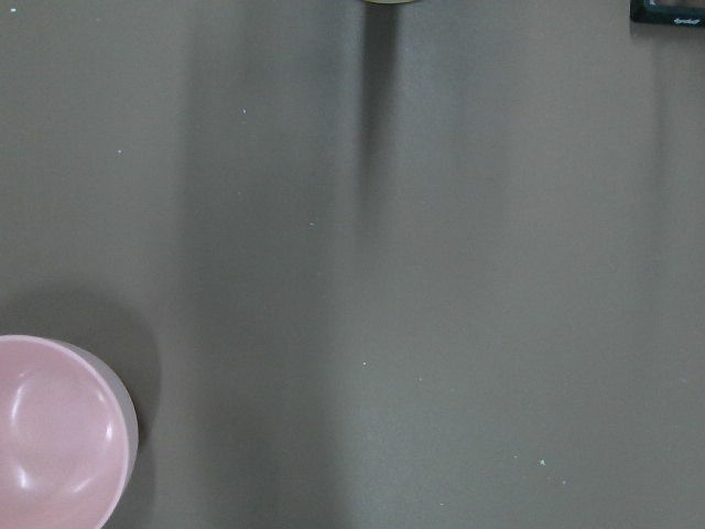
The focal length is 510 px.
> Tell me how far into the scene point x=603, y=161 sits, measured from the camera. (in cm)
34.2 cm, roughly.
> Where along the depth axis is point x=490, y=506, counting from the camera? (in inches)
About 13.3 in from the camera.
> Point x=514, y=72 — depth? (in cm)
34.5 cm or so.
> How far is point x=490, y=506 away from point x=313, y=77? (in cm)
My estimate is 31.2 cm.
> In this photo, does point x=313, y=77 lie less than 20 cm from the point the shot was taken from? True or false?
false
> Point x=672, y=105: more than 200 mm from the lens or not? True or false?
true
